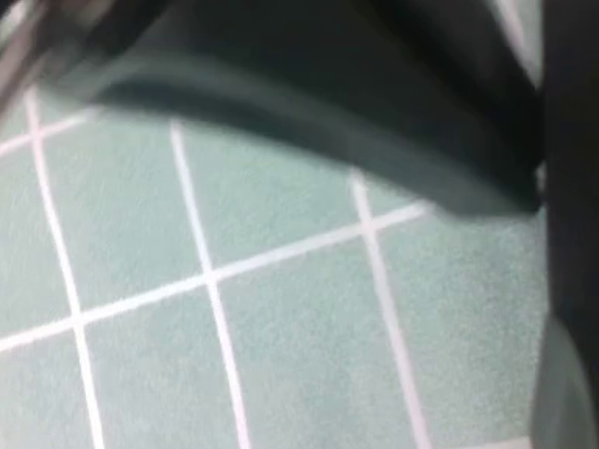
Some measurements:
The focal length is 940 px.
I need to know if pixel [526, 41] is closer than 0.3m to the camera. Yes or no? Yes.
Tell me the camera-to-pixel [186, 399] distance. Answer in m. Approx. 0.209m.
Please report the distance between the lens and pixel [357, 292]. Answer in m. Approx. 0.192m.
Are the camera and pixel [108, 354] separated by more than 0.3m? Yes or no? No.
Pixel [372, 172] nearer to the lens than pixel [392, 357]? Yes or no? Yes.
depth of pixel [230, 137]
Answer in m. Approx. 0.209m.
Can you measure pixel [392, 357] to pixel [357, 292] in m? Approx. 0.015m.
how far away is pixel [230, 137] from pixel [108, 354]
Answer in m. Approx. 0.059m.
